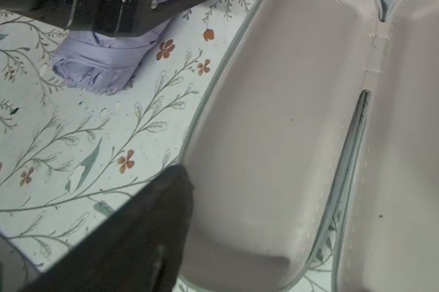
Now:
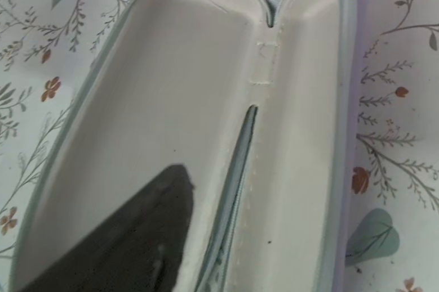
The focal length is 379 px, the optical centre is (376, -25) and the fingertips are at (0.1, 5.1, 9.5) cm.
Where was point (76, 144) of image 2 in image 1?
[215, 107]
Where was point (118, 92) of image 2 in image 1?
[252, 59]
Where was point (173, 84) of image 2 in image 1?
[294, 60]
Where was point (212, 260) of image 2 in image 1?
[326, 224]
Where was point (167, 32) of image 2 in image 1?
[291, 14]
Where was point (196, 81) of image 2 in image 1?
[313, 61]
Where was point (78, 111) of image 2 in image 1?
[219, 77]
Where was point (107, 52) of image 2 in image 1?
[246, 26]
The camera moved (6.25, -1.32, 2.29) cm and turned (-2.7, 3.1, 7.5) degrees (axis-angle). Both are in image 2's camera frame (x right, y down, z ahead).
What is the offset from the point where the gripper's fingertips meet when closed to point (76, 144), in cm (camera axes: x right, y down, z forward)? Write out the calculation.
Same point in image 1: (215, 107)
Lens distortion: small
With the camera's turn undone = (215, 107) rotated by (2.7, -3.1, -7.5) degrees = (211, 111)
Shift in x = 211 - 76 = 135 px
Pixels from centre = 211 - 376 = -165 px
Depth = (focal length * move right - pixels from centre * move ahead) / shift = (379 * 6.25 - (-165) * 2.29) / 135 = (2368.75 - (-377.85)) / 135 = 2746.6 / 135 = 20.3 cm
Right of the camera ≈ -16.1 cm
Down from the camera ≈ 8.6 cm
Offset = (right, down, depth) - fingertips = (-16.1, 8.6, 20.3) - (0.1, 5.1, 9.5) = (-16.2, 3.5, 10.8) cm
Between the fingers? no
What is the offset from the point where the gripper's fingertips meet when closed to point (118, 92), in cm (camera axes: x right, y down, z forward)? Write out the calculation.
Same point in image 1: (252, 59)
Lens distortion: small
With the camera's turn undone = (252, 59) rotated by (2.7, -3.1, -7.5) degrees = (241, 59)
Shift in x = 241 - 118 = 123 px
Pixels from centre = 241 - 376 = -135 px
Depth = (focal length * move right - pixels from centre * move ahead) / shift = (379 * 6.25 - (-135) * 2.29) / 123 = (2368.75 - (-309.15)) / 123 = 2677.9 / 123 = 21.8 cm
Right of the camera ≈ -14.9 cm
Down from the camera ≈ 6.3 cm
Offset = (right, down, depth) - fingertips = (-14.9, 6.3, 21.8) - (0.1, 5.1, 9.5) = (-15.0, 1.2, 12.3) cm
Between the fingers? no
